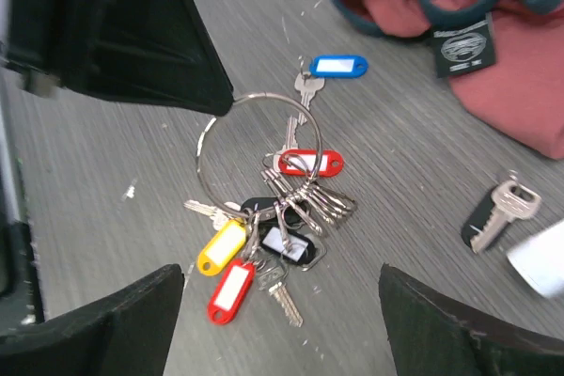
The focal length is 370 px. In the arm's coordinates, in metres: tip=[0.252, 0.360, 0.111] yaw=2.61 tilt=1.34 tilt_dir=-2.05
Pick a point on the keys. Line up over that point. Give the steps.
Keys: pixel (271, 235)
Going straight down, the gripper lands at: (316, 323)
Error right in the image ≈ -0.029 m
Error up in the image ≈ 0.061 m
Image right, in the arm's axes = (cos(yaw), sin(yaw)) = (cos(2.61), sin(2.61)) = (-0.862, 0.507)
Image up, in the arm's axes = (-sin(yaw), cos(yaw)) = (-0.507, -0.862)
Move = error right × image right + error up × image up = -0.029 × (-0.862, 0.507) + 0.061 × (-0.507, -0.862) = (-0.006, -0.067) m
Target = tip + move = (0.252, 0.360) + (-0.006, -0.067) = (0.246, 0.293) m
Length of the move = √((-0.006)² + (-0.067)²) = 0.067 m
Lined up to begin with (within 0.02 m)? 0.067 ≥ 0.02, so no
